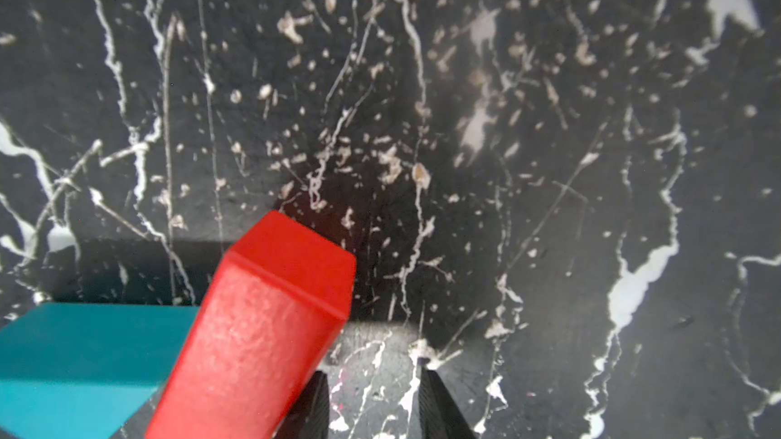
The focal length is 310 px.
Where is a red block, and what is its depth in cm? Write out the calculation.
Pixel: (271, 319)
Endpoints: (196, 319), (313, 373)
Apparent size = sqrt((313 - 196)^2 + (373 - 319)^2) = 129 px
Real size: about 2.7 cm
Depth = focal length * real size / apparent size = 310 * 2.7 / 129 = 6.5 cm
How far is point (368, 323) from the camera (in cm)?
10.0
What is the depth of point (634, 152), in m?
0.083
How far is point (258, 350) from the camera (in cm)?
6.6
